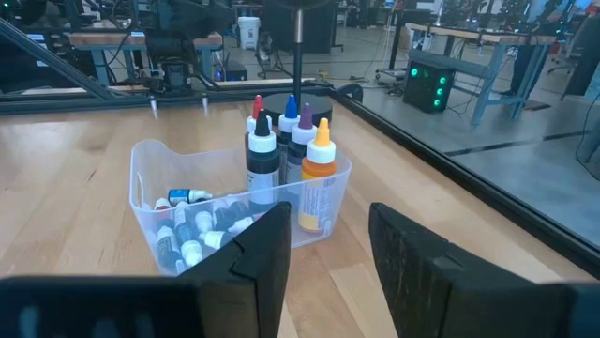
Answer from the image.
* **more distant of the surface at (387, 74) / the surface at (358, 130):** surface at (387, 74)
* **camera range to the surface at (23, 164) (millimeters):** 420
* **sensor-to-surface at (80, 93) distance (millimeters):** 659
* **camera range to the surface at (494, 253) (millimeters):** 311
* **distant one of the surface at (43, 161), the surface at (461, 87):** surface at (461, 87)
